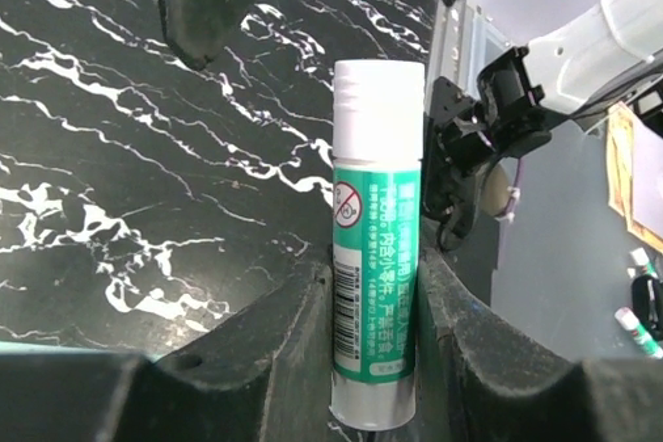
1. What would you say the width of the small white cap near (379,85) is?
1.9 centimetres
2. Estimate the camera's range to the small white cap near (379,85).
11.7 centimetres
